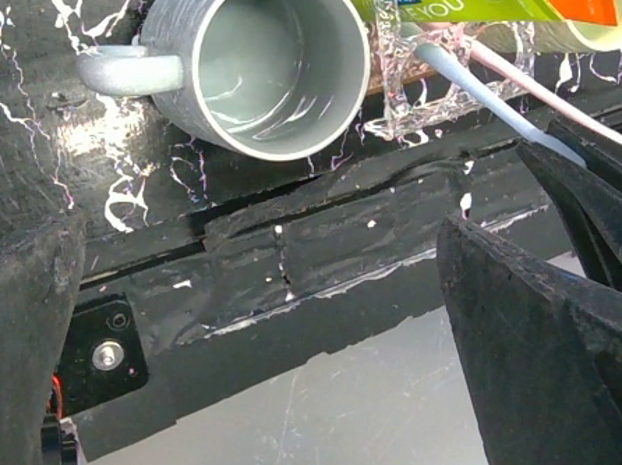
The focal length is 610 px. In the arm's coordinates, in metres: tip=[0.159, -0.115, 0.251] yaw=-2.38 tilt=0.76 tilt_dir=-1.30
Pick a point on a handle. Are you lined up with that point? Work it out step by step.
Handle: at (120, 70)
Spot straight below the gripper: (99, 101)
Error right in the picture ~ -0.006 m, ignoring height (the point only appears right of the landing spot because of the viewpoint)
Error up in the picture ~ 0.028 m
Picture right, in the arm's axes = (cos(yaw), sin(yaw)) = (cos(-2.38), sin(-2.38)) = (-0.724, -0.690)
Picture up, in the arm's axes = (-sin(yaw), cos(yaw)) = (0.690, -0.724)
Move = error right * picture right + error up * picture up = -0.006 * (-0.724, -0.690) + 0.028 * (0.690, -0.724) = (0.024, -0.016) m
New position = tip + move = (0.159, -0.115) + (0.024, -0.016) = (0.183, -0.131) m
Length of the move = sqrt(0.024**2 + (-0.016)**2) = 0.029 m
Lined up (within 0.02 m)? 0.029 >= 0.02, so no
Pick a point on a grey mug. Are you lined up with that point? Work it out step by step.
Grey mug: at (247, 60)
Spot straight below the gripper: (99, 101)
Error right in the picture ~ 0.090 m
Error up in the picture ~ 0.023 m
Picture right, in the arm's axes = (cos(yaw), sin(yaw)) = (cos(-2.38), sin(-2.38)) = (-0.724, -0.690)
Picture up, in the arm's axes = (-sin(yaw), cos(yaw)) = (0.690, -0.724)
Move = error right * picture right + error up * picture up = 0.090 * (-0.724, -0.690) + 0.023 * (0.690, -0.724) = (-0.049, -0.079) m
New position = tip + move = (0.159, -0.115) + (-0.049, -0.079) = (0.110, -0.194) m
Length of the move = sqrt((-0.049)**2 + (-0.079)**2) = 0.093 m
Lined up (within 0.02 m)? 0.093 >= 0.02, so no
